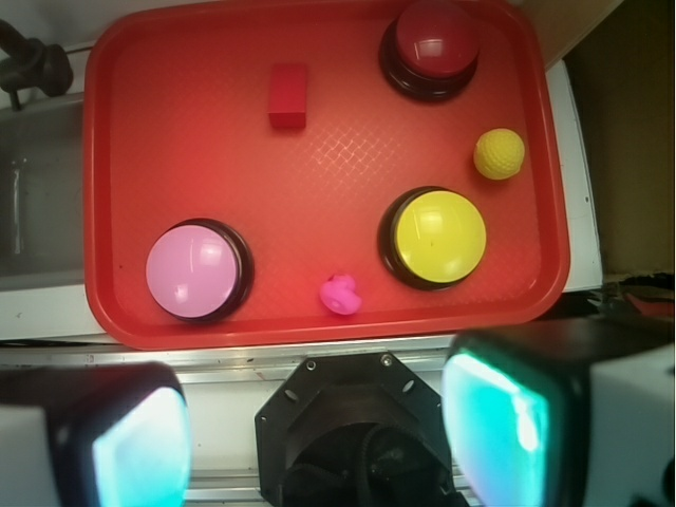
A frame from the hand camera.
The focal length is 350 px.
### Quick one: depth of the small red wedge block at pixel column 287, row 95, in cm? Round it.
28 cm

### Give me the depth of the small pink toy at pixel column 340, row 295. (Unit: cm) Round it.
27 cm

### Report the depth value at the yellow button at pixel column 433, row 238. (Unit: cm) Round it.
26 cm

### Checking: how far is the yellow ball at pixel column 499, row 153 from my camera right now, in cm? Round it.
26 cm

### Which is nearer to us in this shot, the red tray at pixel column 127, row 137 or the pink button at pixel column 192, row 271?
the pink button

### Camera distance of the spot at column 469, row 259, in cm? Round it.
26 cm

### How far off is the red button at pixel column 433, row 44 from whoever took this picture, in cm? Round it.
26 cm

